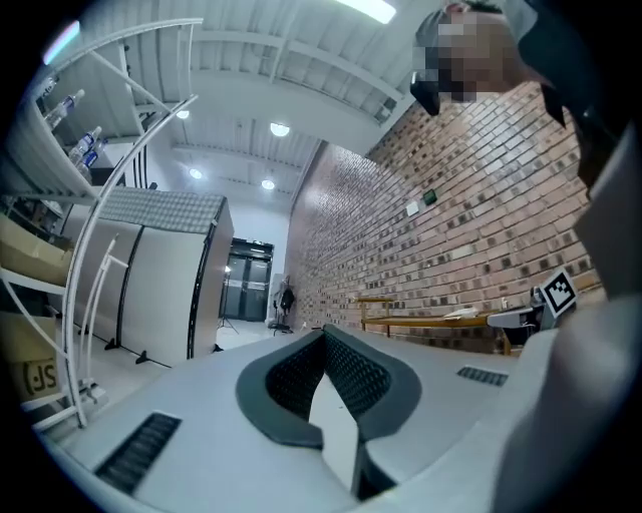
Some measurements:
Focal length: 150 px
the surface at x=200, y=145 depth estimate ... 3.93 m
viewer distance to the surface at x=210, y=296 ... 1.38 m
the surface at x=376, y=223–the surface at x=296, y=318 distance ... 2.80 m
